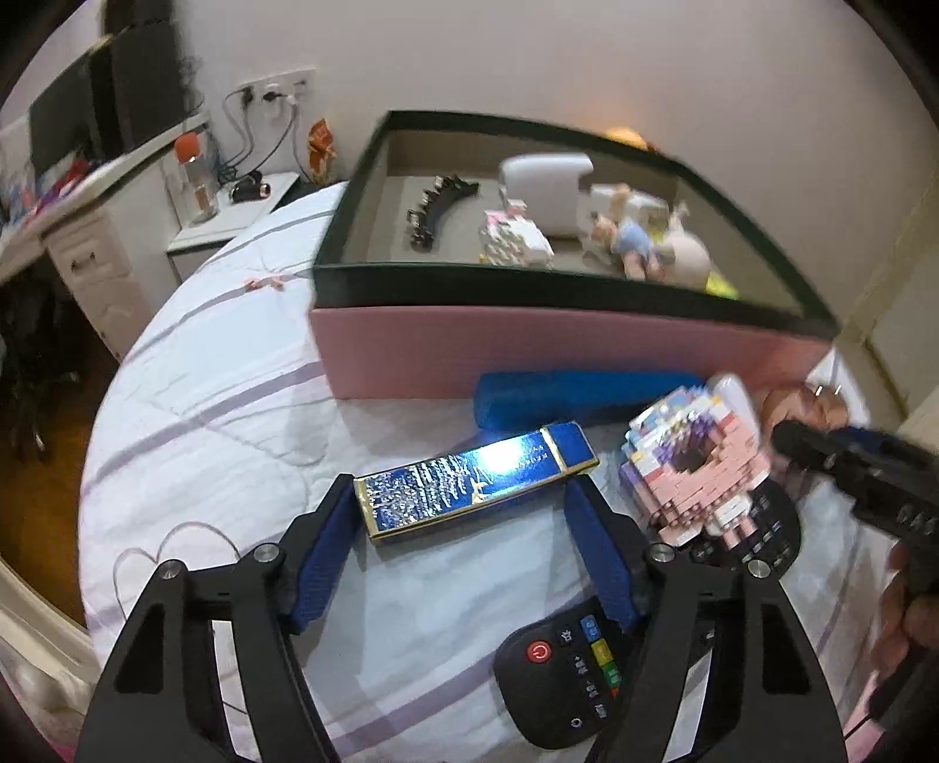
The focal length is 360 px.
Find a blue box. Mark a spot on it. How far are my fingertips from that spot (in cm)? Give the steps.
Where the fingertips would meet: pixel (460, 480), depth: about 13.1 cm
Blue box: pixel (412, 496), depth: about 10.4 cm
Forward = object depth - fingertip depth = 10.4 - 13.1 = -2.7 cm
Right of the fingertips: about -1.4 cm
Down from the fingertips: about -0.2 cm
Total distance = sqrt(forward^2 + right^2 + down^2) = sqrt((-2.7)^2 + (-1.4)^2 + (-0.2)^2) = 3.0 cm
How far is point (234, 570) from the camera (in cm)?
6.3
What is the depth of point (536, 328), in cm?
11.2
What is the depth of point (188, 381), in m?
0.129
